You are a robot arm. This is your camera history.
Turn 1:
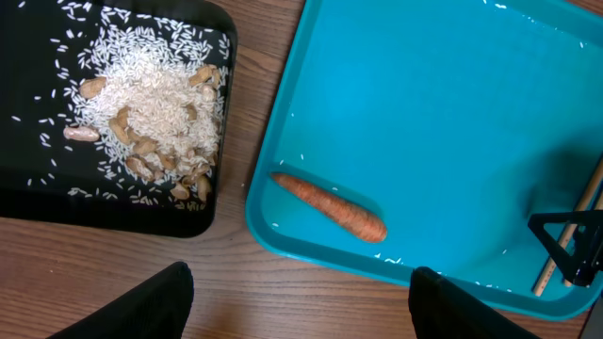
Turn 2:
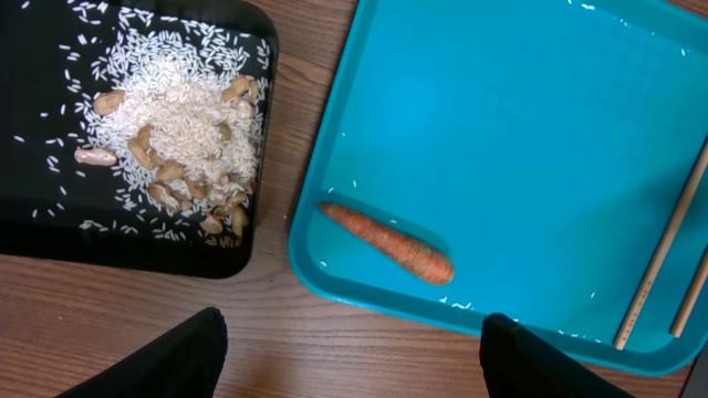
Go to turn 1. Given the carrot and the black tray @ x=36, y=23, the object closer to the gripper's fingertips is the carrot.
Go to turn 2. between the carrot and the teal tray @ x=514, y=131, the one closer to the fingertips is the carrot.
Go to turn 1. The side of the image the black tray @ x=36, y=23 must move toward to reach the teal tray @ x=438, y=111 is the right.
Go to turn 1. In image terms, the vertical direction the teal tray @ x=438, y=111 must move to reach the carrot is down.
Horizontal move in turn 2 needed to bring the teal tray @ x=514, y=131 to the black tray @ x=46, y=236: left.
